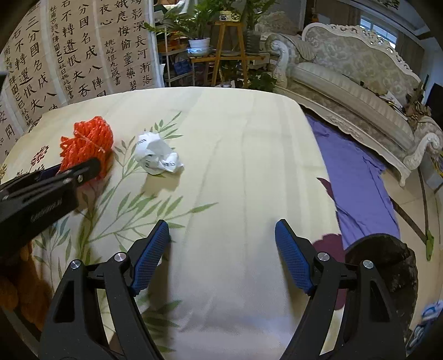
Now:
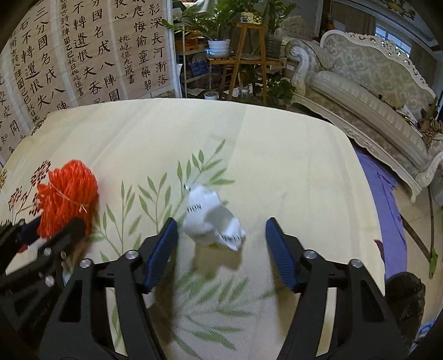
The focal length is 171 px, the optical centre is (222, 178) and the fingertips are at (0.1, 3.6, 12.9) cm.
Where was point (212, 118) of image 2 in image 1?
[175, 99]
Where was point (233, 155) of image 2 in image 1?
[185, 120]
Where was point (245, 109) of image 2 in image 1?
[203, 90]
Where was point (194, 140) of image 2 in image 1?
[158, 114]
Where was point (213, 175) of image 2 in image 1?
[167, 133]
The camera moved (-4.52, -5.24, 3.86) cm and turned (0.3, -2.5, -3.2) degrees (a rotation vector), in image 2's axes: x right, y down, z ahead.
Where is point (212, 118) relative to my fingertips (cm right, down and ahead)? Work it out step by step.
Match in image 1: (175, 99)
Lens distortion: too large to triangulate
Estimated depth ≈ 21.2 cm
Right of the camera ≈ -1.2 cm
Down from the camera ≈ -7.8 cm
Offset = (right, down, depth) - fingertips = (-1.2, -7.8, 21.2) - (0.1, 3.6, 12.9) = (-1.3, -11.4, 8.3) cm
Between the fingers? no
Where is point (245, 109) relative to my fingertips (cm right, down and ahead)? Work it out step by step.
Match in image 1: (203, 90)
Lens distortion: too large to triangulate
Estimated depth ≈ 22.8 cm
Right of the camera ≈ 3.3 cm
Down from the camera ≈ -9.9 cm
Offset = (right, down, depth) - fingertips = (3.3, -9.9, 22.8) - (0.1, 3.6, 12.9) = (3.2, -13.5, 9.9) cm
Between the fingers? no
